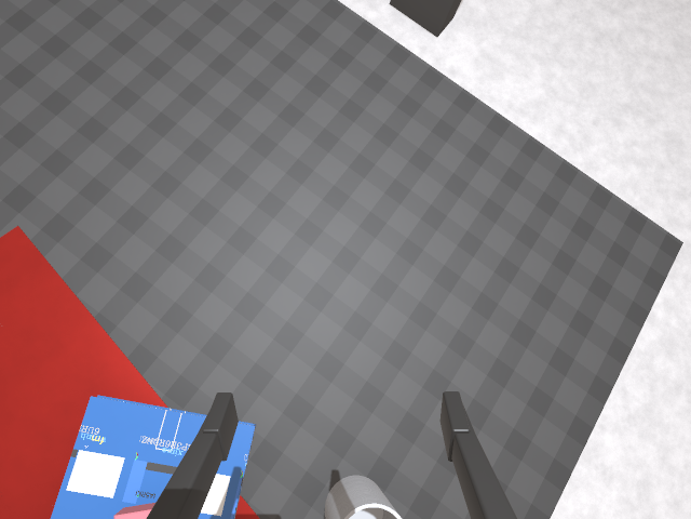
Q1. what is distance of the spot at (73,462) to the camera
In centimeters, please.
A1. 42.1 cm

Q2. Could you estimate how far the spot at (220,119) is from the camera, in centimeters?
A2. 54.9 cm

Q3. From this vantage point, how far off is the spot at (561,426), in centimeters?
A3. 50.8 cm

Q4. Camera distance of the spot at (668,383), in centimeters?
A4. 150.2 cm

